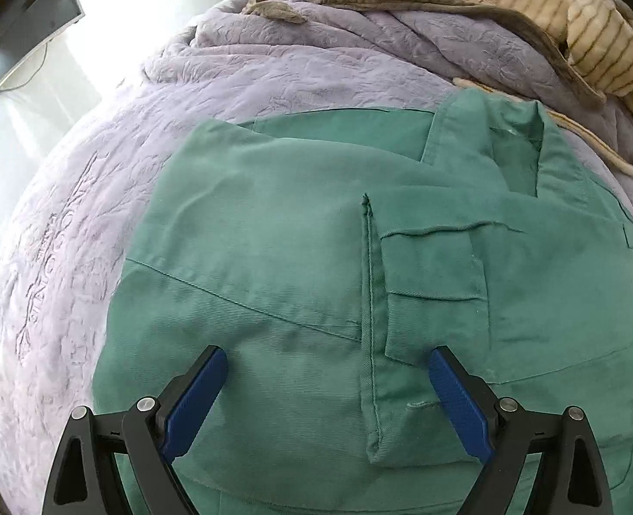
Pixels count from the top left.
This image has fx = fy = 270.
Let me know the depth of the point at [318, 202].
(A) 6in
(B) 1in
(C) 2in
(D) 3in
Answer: (A)
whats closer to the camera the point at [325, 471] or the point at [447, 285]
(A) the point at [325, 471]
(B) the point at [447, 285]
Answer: (A)
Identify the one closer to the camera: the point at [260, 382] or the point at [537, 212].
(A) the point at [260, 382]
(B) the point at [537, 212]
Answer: (A)
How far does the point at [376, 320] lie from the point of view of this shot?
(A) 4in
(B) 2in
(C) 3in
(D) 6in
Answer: (A)
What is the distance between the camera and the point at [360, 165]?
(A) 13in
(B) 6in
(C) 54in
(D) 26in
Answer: (B)
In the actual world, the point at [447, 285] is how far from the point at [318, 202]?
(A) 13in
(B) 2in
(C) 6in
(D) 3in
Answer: (D)
